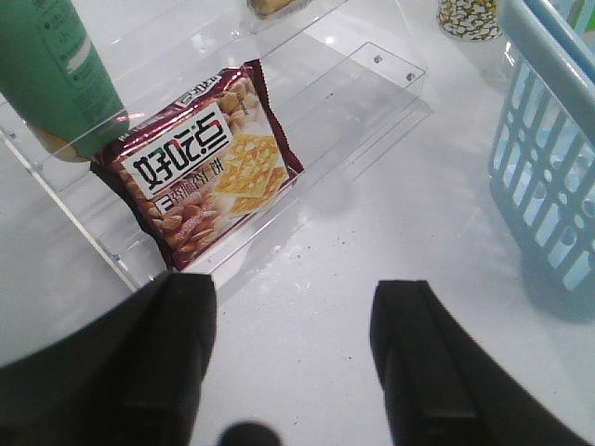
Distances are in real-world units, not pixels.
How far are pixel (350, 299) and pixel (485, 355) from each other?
289 millimetres or so.

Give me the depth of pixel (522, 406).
Approximately 72 millimetres.

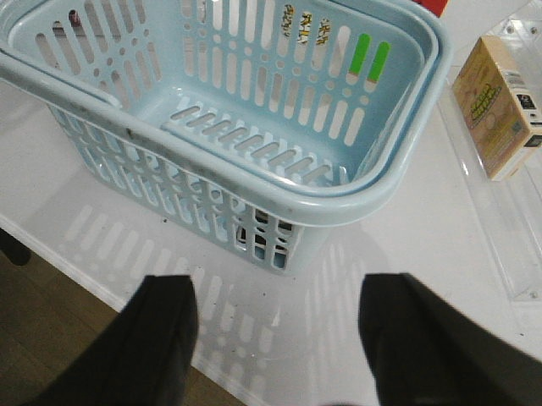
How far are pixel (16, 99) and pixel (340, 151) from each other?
386 millimetres or so.

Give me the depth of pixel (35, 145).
Approximately 464 millimetres.

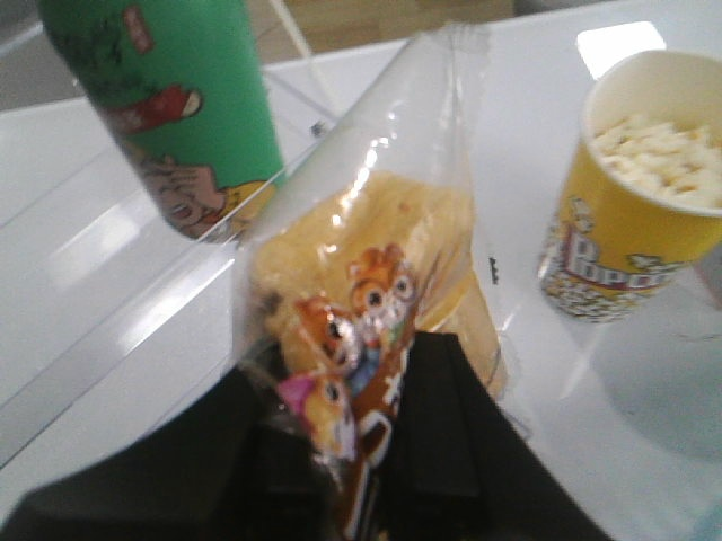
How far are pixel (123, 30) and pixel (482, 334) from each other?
143 millimetres or so.

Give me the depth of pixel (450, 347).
Approximately 109 millimetres.

